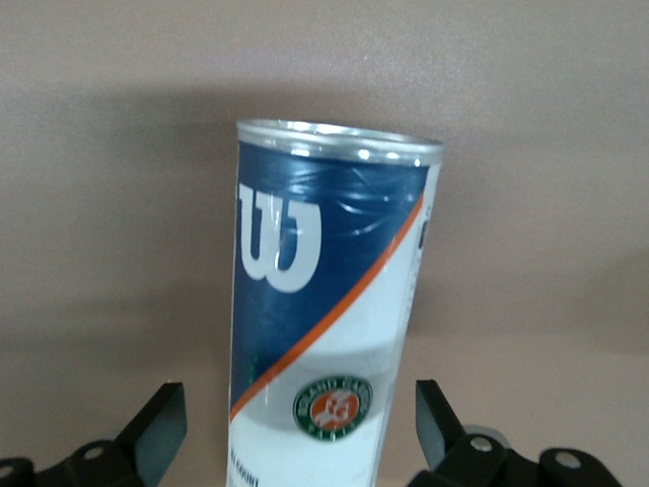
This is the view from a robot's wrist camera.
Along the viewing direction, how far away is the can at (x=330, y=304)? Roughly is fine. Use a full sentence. Seen from the camera, the can at (x=330, y=304) lies at a depth of 0.12 m.
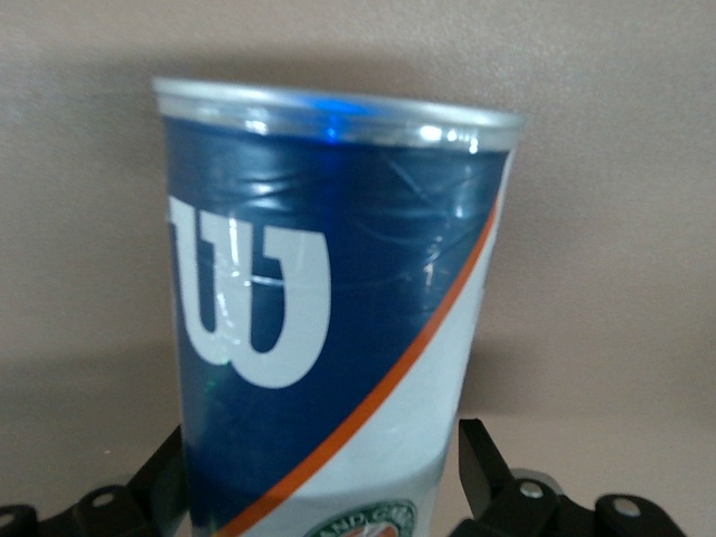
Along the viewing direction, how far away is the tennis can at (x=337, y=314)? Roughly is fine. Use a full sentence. Seen from the camera, the tennis can at (x=337, y=314) lies at a depth of 0.09 m.
